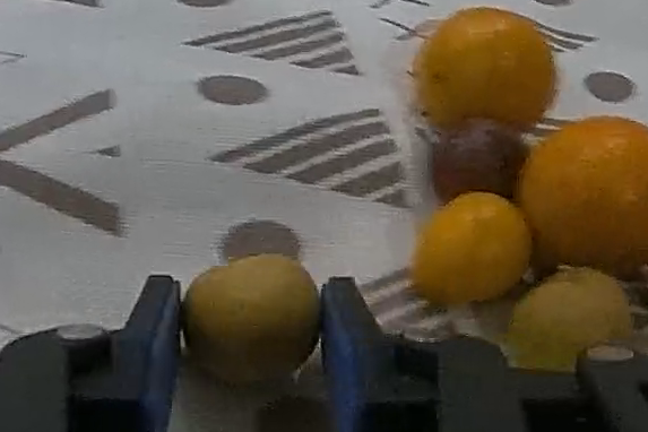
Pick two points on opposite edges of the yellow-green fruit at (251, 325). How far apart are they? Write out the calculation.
Real span ≈ 2.3 cm
Opposite edges: (246, 255), (257, 385)
Apparent span = √((257 - 246)² + (385 - 255)²) = 130 px
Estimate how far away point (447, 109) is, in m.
0.214
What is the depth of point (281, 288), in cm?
13.7
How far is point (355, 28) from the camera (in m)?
0.255
